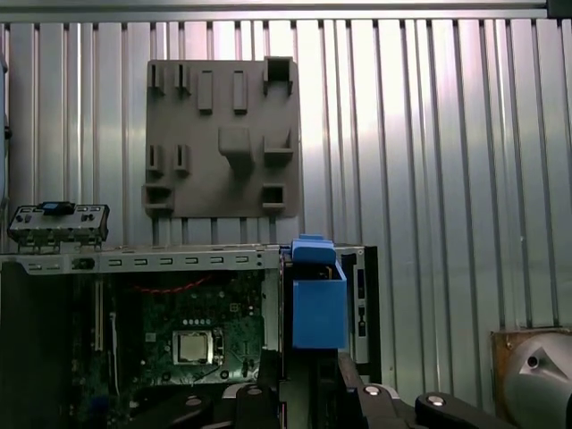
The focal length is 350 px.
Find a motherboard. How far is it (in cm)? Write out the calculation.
Position in the image: (149, 330)
Opposite edges: (71, 351), (261, 348)
Span in the image = sqrt((261 - 71)^2 + (351 - 348)^2) = 190 px
Actual span ≈ 24.1 cm
Depth = focal length * actual span / span in the image = 350 * 24.1 / 190 = 44.4 cm
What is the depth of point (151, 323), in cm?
45.3
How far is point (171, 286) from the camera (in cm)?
43.8
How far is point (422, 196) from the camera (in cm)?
49.8
